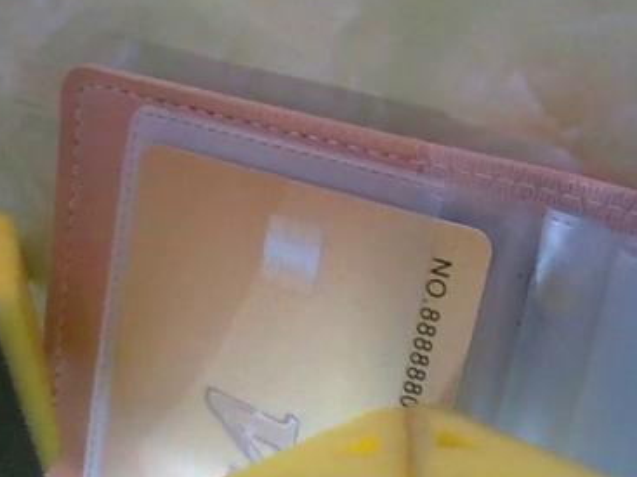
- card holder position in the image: (96, 278)
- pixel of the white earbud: not in the image
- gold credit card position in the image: (268, 313)
